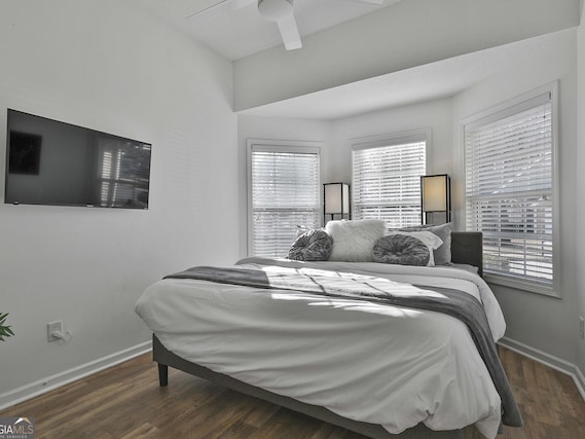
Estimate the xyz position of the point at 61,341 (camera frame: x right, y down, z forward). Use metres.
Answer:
(-1.69, 0.89, 2.50)

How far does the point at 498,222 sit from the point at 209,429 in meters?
3.00

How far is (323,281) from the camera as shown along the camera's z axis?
215 cm

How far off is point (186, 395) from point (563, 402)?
94.7 inches

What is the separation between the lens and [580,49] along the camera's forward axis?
2354 mm

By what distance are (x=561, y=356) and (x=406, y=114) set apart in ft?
9.43

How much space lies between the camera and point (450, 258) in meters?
3.21

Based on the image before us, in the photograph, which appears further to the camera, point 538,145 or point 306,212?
point 306,212

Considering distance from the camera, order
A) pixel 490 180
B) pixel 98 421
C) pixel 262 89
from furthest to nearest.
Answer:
pixel 262 89 > pixel 490 180 > pixel 98 421

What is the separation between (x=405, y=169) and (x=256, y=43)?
2288 millimetres

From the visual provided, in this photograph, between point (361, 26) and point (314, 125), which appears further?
point (314, 125)

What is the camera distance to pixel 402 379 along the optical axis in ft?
4.61

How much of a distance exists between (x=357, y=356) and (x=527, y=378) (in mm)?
1749

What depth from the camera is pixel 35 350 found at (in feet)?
7.73

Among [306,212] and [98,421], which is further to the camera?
[306,212]

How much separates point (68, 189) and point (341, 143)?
325 centimetres

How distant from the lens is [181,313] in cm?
213

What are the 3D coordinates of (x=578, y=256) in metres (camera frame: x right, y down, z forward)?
(2.08, 0.27, 2.42)

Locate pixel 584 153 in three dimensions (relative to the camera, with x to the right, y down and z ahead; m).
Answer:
(1.99, -0.45, 2.27)

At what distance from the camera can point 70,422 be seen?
200 centimetres

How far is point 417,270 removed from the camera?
2.50m

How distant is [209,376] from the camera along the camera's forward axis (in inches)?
84.0

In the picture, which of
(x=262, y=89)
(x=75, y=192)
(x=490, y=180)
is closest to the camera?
(x=75, y=192)
